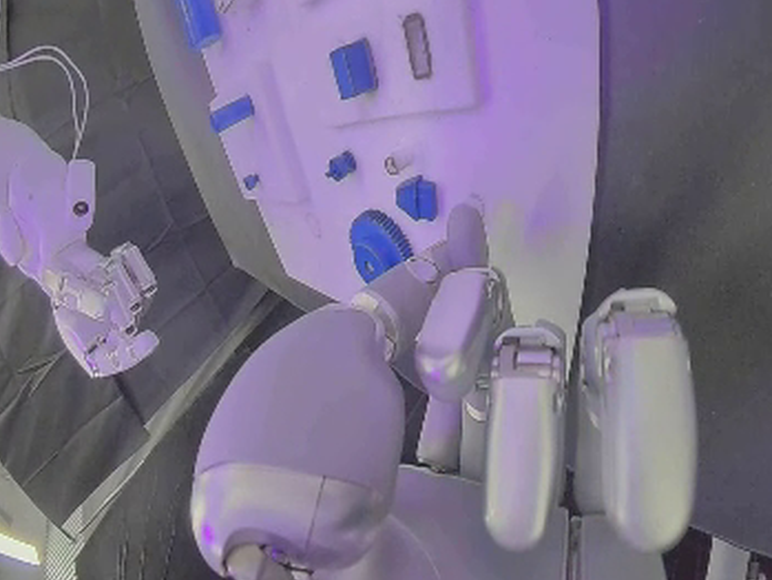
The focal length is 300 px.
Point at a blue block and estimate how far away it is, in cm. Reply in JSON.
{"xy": [355, 69], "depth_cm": 13.5}
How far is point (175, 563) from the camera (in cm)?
55.4
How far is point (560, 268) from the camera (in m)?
0.14
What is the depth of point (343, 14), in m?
0.13
